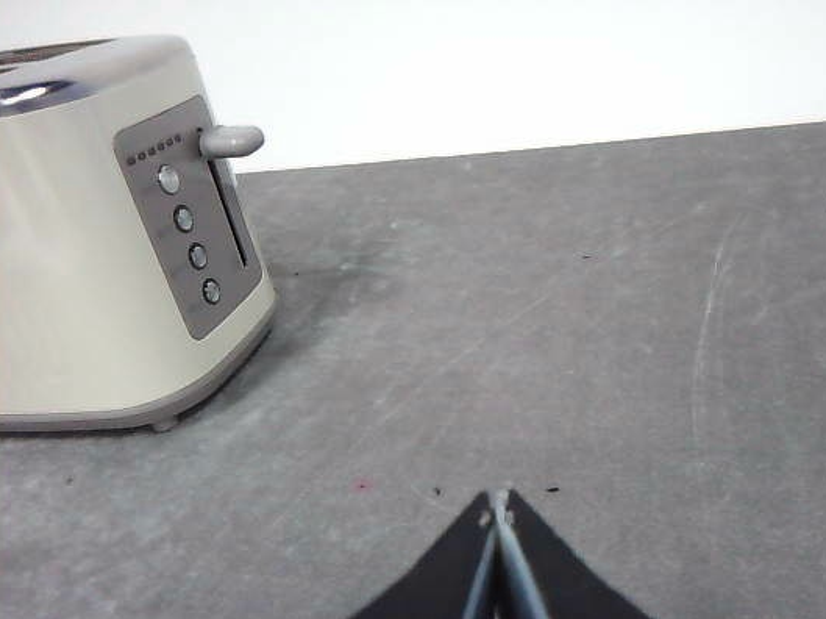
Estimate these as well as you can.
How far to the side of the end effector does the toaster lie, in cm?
17.6 centimetres left.
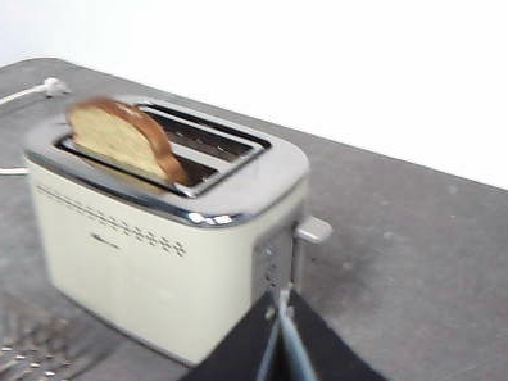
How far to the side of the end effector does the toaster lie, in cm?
8.7 centimetres left.
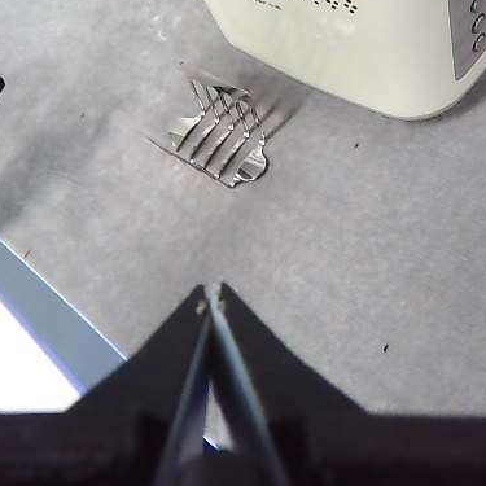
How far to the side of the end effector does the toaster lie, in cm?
10.2 centimetres right.
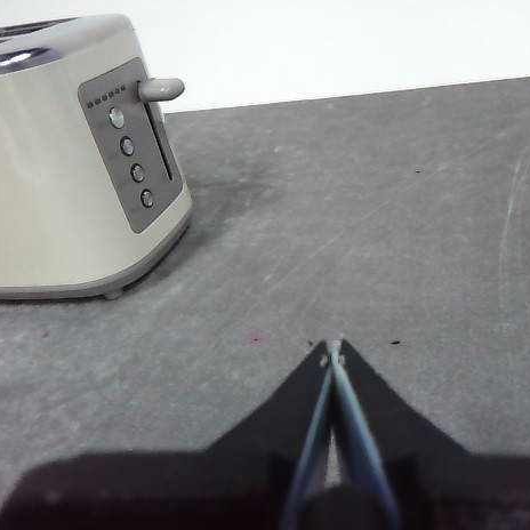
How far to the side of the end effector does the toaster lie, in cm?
17.0 centimetres left.
